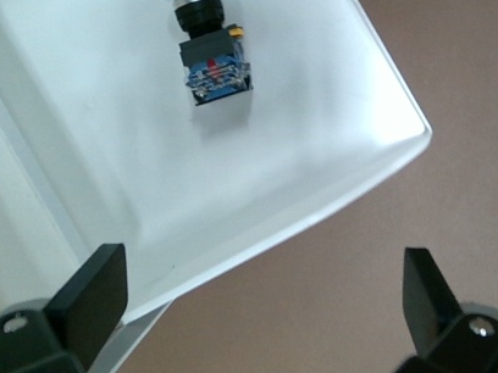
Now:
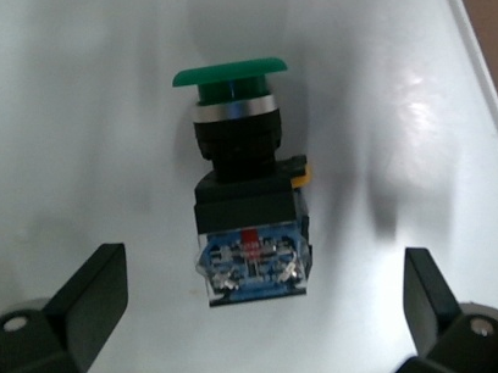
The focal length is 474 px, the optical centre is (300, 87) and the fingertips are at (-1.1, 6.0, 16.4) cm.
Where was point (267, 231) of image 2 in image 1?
[220, 59]
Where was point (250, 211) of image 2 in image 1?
[210, 50]
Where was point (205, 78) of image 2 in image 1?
out of view
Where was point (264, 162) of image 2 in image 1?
[212, 22]
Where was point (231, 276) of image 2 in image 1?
[204, 86]
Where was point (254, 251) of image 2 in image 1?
[215, 71]
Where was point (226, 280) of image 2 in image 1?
[202, 90]
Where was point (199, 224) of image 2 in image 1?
[183, 61]
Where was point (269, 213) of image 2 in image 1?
[219, 49]
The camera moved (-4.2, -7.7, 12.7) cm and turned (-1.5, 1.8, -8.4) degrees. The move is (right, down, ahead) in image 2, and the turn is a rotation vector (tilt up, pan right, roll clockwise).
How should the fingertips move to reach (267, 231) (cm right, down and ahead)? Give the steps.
In image 1: (220, 59)
Lens distortion: small
Corrected for the turn = (220, 59) rotated by (1.5, -1.8, 8.4) degrees = (210, 34)
Parallax in y = 34 - 231 = -197 px
Pixels from centre = 34 - 87 = -53 px
Depth = (focal length · move down - pixels from centre · move ahead) / parallax = (474 · (-7.7) - (-53) · 12.7) / (-197) = (-3649.8 - (-673.1)) / (-197) = -2976.7 / (-197) = 15.1 cm
Right of the camera = (x - centre x) · depth / focal length = (267 - 300) · 15.1 / 474 = -1.1 cm
Down from the camera = (y - centre y) · depth / focal length = (231 - 87) · 15.1 / 474 = 4.6 cm
Offset = (right, down, depth) - fingertips = (-1.1, 4.6, 15.1) - (-1.1, 6.0, 16.4) = (0.0, -1.4, -1.3) cm
Between the fingers? maybe
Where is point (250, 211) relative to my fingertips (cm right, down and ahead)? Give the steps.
In image 1: (210, 50)
Lens distortion: small
Corrected for the turn = (210, 50) rotated by (1.5, -1.8, 8.4) degrees = (202, 23)
Parallax in y = 23 - 211 = -188 px
Pixels from centre = 23 - 87 = -64 px
Depth = (focal length · move down - pixels from centre · move ahead) / parallax = (474 · (-7.7) - (-64) · 12.7) / (-188) = (-3649.8 - (-812.8)) / (-188) = -2837 / (-188) = 15.1 cm
Right of the camera = (x - centre x) · depth / focal length = (250 - 300) · 15.1 / 474 = -1.6 cm
Down from the camera = (y - centre y) · depth / focal length = (211 - 87) · 15.1 / 474 = 4.0 cm
Offset = (right, down, depth) - fingertips = (-1.6, 4.0, 15.1) - (-1.1, 6.0, 16.4) = (-0.5, -2.0, -1.3) cm
Between the fingers? no
